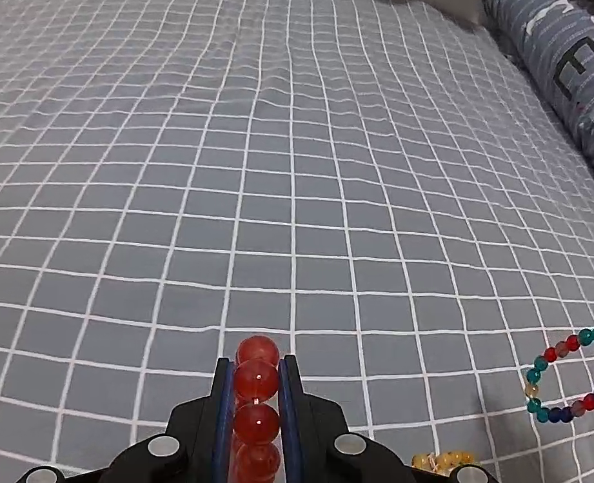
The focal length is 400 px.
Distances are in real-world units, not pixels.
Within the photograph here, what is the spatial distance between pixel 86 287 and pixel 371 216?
0.267m

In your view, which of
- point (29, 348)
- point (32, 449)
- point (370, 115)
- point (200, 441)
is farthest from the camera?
point (370, 115)

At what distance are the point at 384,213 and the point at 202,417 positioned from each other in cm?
33.4

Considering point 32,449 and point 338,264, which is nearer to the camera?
point 32,449

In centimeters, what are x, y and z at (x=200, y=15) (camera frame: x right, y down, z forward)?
(-17.6, -45.3, 68.1)

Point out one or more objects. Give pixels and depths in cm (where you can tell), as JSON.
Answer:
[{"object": "yellow bead bracelet", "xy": [440, 461]}, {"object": "red bead bracelet", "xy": [255, 422]}, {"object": "bed sheet", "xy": [257, 144], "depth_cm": 43.6}]

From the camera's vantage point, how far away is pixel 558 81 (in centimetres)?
68.0

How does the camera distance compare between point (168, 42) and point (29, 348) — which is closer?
point (29, 348)

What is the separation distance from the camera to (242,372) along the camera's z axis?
11.7 centimetres

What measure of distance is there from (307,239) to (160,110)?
0.868ft

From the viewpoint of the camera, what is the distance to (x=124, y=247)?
301mm

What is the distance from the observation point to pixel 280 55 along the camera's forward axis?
0.624 m

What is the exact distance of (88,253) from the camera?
289mm

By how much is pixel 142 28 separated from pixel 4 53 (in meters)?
0.273

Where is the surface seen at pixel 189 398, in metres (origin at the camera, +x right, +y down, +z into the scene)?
(-0.066, 0.098, 0.229)

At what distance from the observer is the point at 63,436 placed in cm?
18.9

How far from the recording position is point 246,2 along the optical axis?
743 millimetres

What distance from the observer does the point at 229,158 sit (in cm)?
41.0
